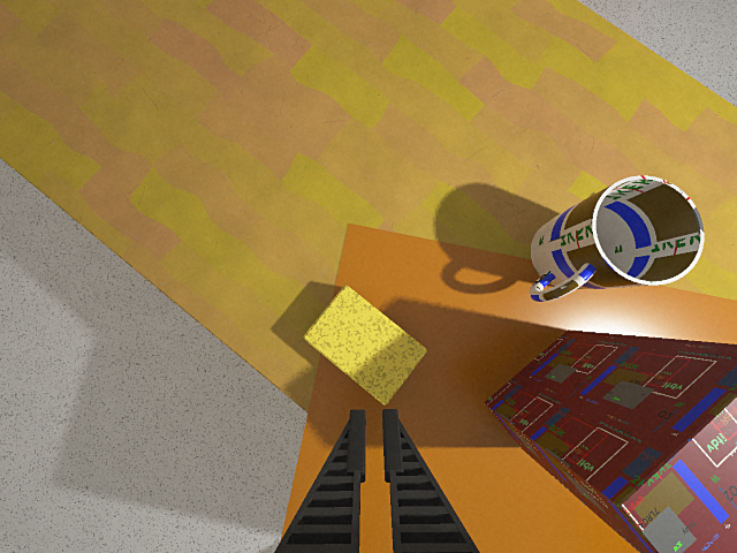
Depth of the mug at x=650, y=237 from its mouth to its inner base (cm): 9.7
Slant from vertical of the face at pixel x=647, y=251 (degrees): 2
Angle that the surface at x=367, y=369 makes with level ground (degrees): 0
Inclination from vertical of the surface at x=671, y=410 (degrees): 0
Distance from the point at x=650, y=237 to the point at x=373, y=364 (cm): 27.6
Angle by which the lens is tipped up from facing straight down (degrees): 7
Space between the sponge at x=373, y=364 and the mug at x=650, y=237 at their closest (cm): 10.8
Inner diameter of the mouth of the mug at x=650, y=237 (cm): 8.1
